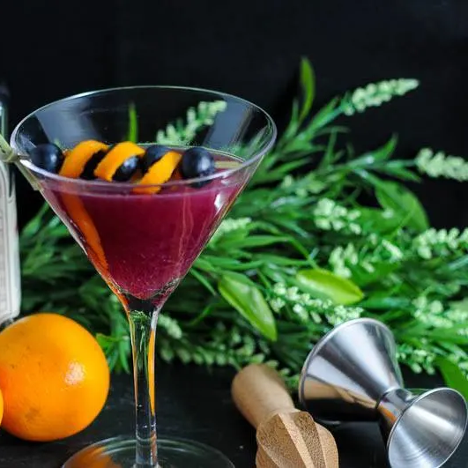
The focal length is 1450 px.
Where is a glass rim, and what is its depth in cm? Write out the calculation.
Location: (152, 185)
Edge pixels: (12, 148), (277, 132)
Span in pixels = √((277 - 12)² + (148 - 132)²) = 265 px
Real span ≈ 12.6 cm
Depth = focal length × real span / span in pixels = 1450 × 12.6 / 265 = 68.9 cm
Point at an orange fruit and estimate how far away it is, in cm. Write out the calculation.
Location: (48, 376)
Edge pixels: (29, 315), (67, 436)
Span in pixels = √((67 - 29)² + (436 - 315)²) = 127 px
Real span ≈ 6.7 cm
Depth = focal length × real span / span in pixels = 1450 × 6.7 / 127 = 76.5 cm
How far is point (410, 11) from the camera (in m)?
0.906
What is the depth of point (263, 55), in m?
0.919
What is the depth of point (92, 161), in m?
0.703
